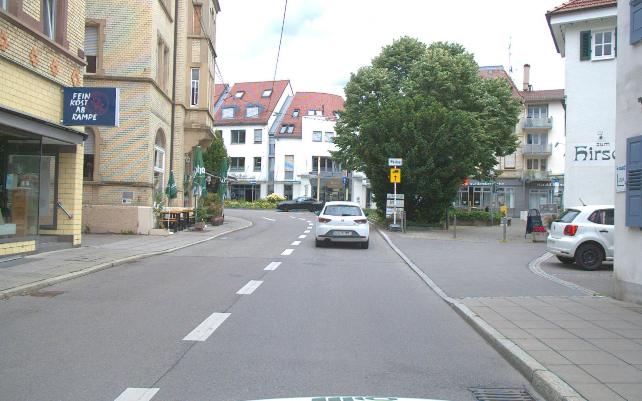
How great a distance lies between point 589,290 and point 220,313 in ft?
21.3

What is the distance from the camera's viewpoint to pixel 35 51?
39.7 feet

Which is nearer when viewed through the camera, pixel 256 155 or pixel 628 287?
pixel 628 287

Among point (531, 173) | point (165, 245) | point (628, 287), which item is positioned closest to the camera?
point (628, 287)

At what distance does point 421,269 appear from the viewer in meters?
12.5

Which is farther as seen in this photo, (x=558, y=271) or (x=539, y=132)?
(x=539, y=132)

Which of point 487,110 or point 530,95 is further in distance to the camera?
point 530,95

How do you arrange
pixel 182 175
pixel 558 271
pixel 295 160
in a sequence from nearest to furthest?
pixel 558 271 → pixel 182 175 → pixel 295 160

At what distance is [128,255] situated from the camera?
520 inches

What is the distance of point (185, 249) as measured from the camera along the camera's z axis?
16.3 metres

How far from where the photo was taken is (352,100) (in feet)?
135

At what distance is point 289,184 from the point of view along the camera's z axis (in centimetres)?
6447

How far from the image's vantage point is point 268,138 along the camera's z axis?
6583 cm

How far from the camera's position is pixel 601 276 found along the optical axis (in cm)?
1128

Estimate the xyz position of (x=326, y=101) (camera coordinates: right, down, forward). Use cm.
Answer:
(9, -1190, 7028)

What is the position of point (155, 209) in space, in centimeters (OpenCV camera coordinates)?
(-644, 42, 2042)

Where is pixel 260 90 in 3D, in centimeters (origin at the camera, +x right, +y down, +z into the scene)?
(-873, -1358, 7171)

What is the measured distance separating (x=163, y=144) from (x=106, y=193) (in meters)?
4.15

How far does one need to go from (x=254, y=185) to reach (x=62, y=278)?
47.5 m

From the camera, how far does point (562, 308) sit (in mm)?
7615

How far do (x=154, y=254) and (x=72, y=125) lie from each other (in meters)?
3.63

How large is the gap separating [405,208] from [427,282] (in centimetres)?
1585

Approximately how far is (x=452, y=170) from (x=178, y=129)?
1274cm
